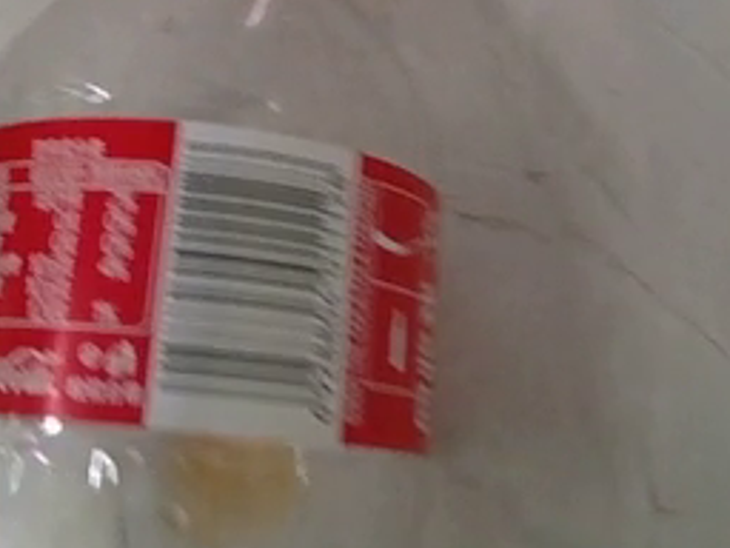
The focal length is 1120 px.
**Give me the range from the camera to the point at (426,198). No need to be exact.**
13 centimeters from the camera.

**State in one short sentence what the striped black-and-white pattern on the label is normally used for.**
It is a barcode, scanned to identify a product, for example at a checkout.

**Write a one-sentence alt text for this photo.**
A blurry close-up of a clear plastic bottle with a red label and a barcode, on a pale, veined surface.

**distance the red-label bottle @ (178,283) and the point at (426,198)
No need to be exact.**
3 centimeters or so.

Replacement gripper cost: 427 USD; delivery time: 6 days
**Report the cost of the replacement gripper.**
427 USD

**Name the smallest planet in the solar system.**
Mercury

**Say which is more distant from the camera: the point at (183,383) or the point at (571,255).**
The point at (571,255), it's more distant.

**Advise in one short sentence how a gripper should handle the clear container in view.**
Grip it gently around the body, as thin clear plastic can crumple under too much force.

